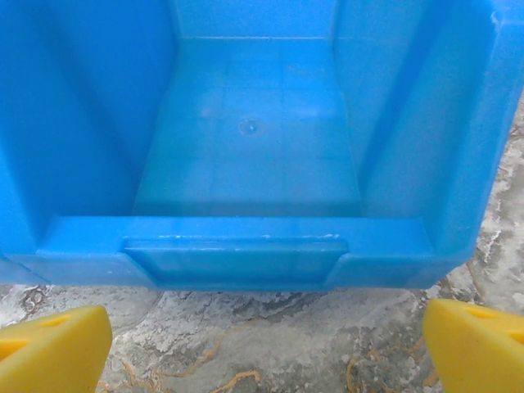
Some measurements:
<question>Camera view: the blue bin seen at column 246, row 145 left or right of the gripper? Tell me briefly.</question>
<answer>Confirmed: left.</answer>
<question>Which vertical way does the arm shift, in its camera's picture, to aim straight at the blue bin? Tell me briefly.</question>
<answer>I'd say up.</answer>
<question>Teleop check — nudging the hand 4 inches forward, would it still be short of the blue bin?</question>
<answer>yes</answer>
